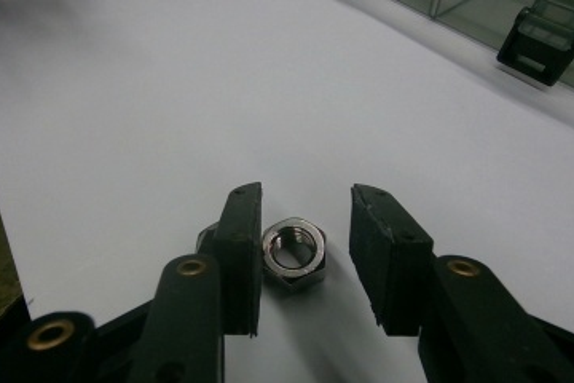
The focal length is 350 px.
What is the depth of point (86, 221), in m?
0.14
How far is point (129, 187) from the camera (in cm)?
14.6
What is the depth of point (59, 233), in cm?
13.7
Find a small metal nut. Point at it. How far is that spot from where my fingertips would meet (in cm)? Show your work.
Where the fingertips would meet: pixel (305, 211), depth ~ 11.2 cm
Small metal nut: pixel (294, 232), depth ~ 10.4 cm
Ahead = object depth - fingertip depth = 10.4 - 11.2 = -0.8 cm
Right of the fingertips ~ -0.4 cm
Down from the fingertips ~ 0.6 cm
Straight-line distance = sqrt(ahead**2 + right**2 + down**2) = sqrt((-0.8)**2 + (-0.4)**2 + 0.6**2) = 1.1 cm
